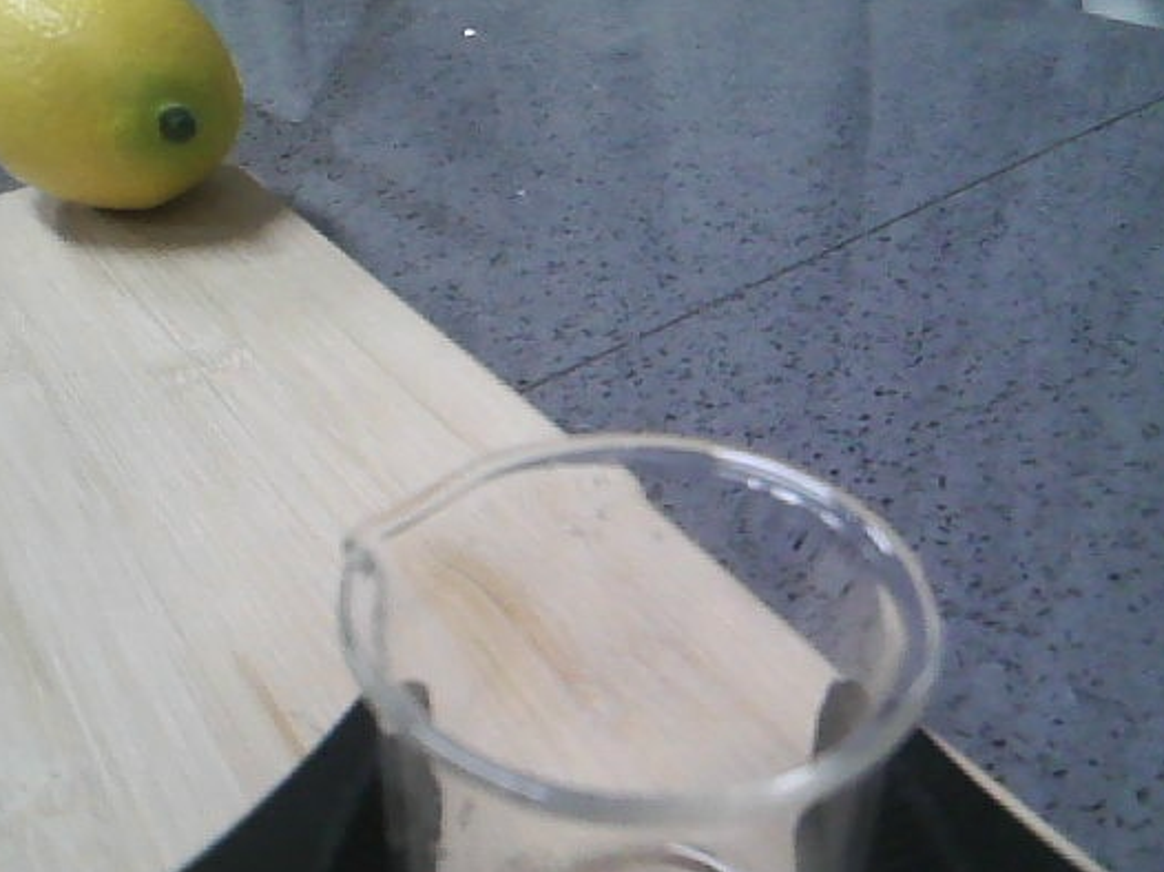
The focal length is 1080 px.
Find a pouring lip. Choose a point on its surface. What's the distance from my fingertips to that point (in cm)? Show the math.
Where the fingertips would meet: pixel (642, 762), depth ~ 11.7 cm
Pouring lip: pixel (881, 733), depth ~ 10.0 cm
Ahead = object depth - fingertip depth = 10.0 - 11.7 = -1.7 cm
Right of the fingertips ~ 2.2 cm
Down from the fingertips ~ -0.7 cm
Distance = sqrt(ahead**2 + right**2 + down**2) = sqrt((-1.7)**2 + 2.2**2 + (-0.7)**2) = 2.9 cm
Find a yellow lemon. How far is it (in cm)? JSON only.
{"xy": [89, 76], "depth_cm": 25.6}
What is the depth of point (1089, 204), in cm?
31.7
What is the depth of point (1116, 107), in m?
0.372
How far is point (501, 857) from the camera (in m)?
0.110
